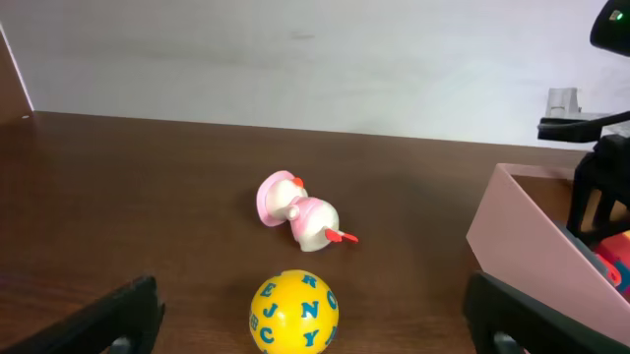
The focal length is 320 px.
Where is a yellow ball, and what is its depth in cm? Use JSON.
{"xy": [293, 313], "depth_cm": 21.8}
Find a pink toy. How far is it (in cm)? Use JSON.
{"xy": [285, 203], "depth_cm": 35.1}
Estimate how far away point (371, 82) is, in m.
0.58
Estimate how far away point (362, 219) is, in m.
0.40
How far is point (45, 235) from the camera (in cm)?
33.8
